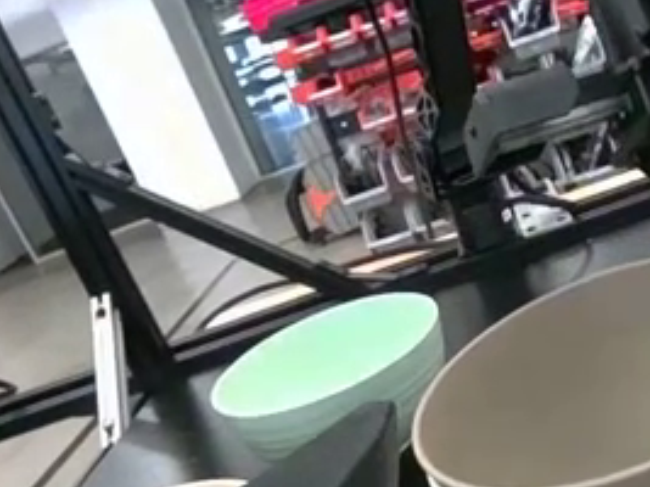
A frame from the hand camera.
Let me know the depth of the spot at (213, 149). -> About 5238 millimeters.
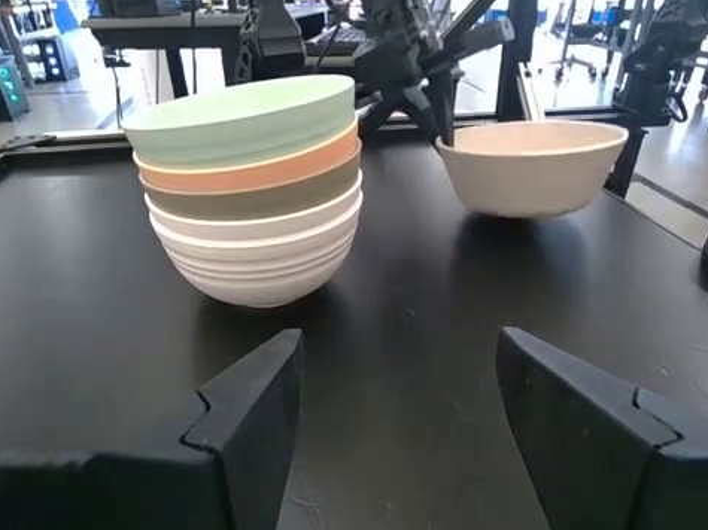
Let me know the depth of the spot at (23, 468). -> About 35 millimeters.
